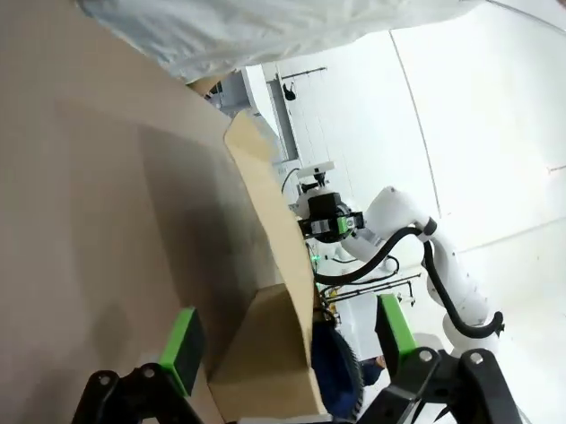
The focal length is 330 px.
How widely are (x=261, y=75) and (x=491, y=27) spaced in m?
4.353

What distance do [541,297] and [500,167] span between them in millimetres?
2173

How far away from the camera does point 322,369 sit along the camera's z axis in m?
0.358

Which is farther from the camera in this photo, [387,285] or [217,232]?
[387,285]

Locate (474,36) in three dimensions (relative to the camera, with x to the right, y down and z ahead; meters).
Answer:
(2.674, -2.483, 3.538)

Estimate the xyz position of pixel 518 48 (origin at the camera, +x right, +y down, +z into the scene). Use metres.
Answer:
(3.436, -2.405, 3.415)

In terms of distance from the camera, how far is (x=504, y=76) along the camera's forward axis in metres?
3.534

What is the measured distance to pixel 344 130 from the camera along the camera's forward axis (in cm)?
398.7

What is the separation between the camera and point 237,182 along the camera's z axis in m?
0.488

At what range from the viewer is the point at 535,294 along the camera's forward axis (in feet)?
12.367

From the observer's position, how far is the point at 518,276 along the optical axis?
12.448 feet

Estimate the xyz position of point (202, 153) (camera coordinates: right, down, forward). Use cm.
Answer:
(-9.1, -6.6, 35.6)

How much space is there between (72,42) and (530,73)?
17.479ft

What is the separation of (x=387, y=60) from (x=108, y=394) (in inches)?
175.96

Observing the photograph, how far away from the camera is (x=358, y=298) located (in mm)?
2683

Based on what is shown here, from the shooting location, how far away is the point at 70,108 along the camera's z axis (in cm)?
14.6

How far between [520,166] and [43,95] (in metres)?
4.937

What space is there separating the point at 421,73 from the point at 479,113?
3.141 ft

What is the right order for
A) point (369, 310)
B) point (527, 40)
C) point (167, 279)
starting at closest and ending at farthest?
point (167, 279) → point (369, 310) → point (527, 40)

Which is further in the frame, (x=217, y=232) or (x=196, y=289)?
(x=217, y=232)

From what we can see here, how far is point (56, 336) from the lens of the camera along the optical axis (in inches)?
4.17

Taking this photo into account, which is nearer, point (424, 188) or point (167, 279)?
point (167, 279)

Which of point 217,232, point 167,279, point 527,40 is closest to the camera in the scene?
point 167,279
